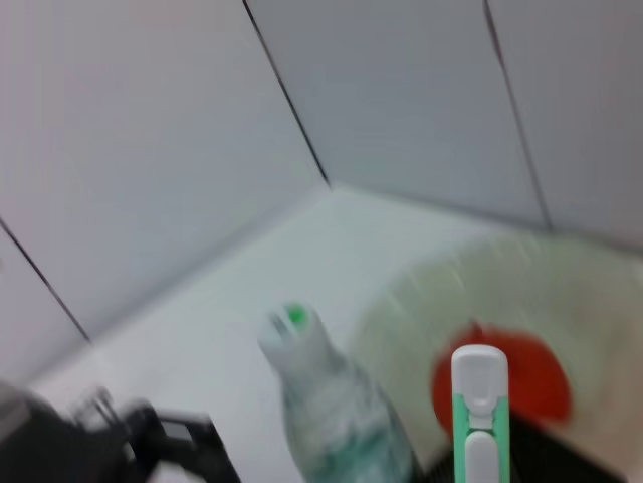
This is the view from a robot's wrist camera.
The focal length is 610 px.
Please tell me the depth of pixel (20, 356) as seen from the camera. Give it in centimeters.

79.8

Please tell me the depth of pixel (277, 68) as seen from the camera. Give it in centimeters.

84.3

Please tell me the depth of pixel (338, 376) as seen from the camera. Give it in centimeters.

30.0

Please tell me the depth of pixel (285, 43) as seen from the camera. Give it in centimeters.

78.7

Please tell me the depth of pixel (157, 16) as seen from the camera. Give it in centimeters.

76.6

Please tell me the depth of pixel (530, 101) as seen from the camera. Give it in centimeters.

51.8

